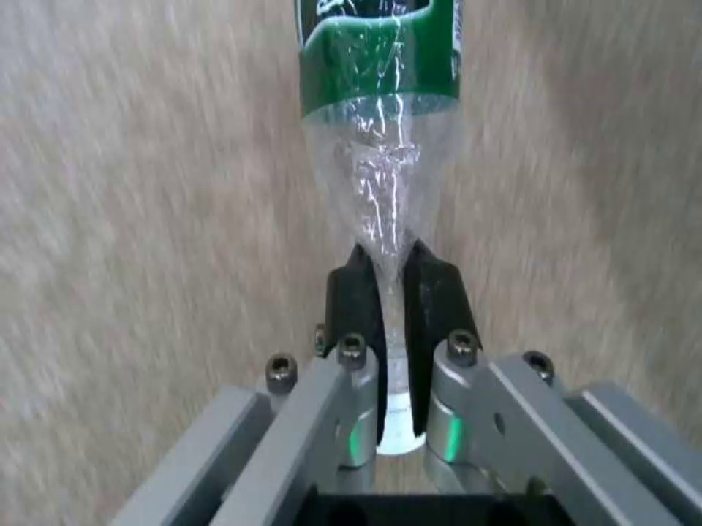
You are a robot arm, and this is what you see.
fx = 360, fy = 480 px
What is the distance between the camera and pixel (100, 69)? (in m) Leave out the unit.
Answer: 0.185
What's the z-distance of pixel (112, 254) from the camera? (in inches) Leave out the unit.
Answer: 6.9
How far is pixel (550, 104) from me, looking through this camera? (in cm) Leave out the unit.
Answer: 18.6
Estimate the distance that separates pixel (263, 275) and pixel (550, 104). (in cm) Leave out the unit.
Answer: 16.3
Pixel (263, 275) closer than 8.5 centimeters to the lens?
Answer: Nope
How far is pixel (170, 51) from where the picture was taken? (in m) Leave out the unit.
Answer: 0.186
